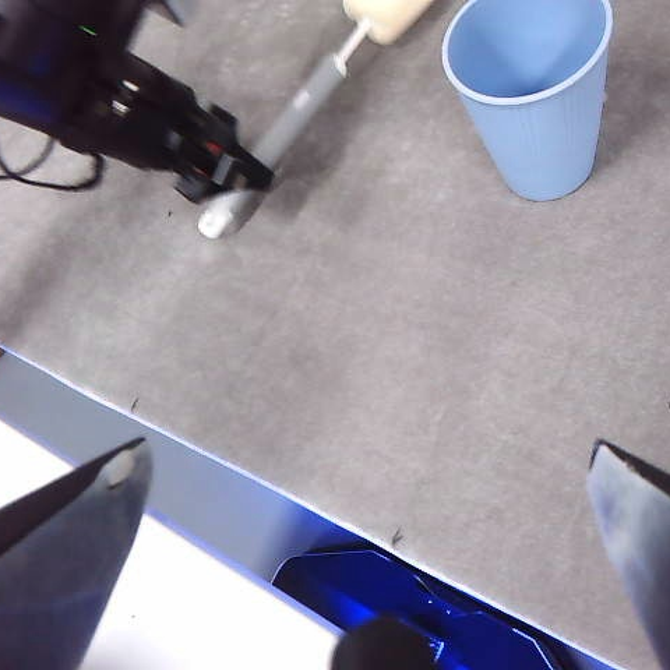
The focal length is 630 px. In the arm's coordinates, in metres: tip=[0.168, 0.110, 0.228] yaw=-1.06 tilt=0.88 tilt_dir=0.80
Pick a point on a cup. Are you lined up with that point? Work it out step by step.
Cup: at (525, 62)
Spot straight below the gripper: (510, 568)
Error right in the picture ≈ 0.040 m
Error up in the picture ≈ 0.264 m
Picture right, in the arm's axes = (cos(yaw), sin(yaw)) = (cos(-1.06), sin(-1.06)) = (0.489, -0.872)
Picture up, in the arm's axes = (-sin(yaw), cos(yaw)) = (0.872, 0.489)
Move = error right × picture right + error up × picture up = 0.040 × (0.489, -0.872) + 0.264 × (0.872, 0.489) = (0.250, 0.094) m
Goal = tip + move = (0.168, 0.110) + (0.250, 0.094) = (0.418, 0.204) m
Length of the move = √(0.250² + 0.094²) = 0.267 m
Lined up (within 0.02 m)? 0.267 ≥ 0.02, so no
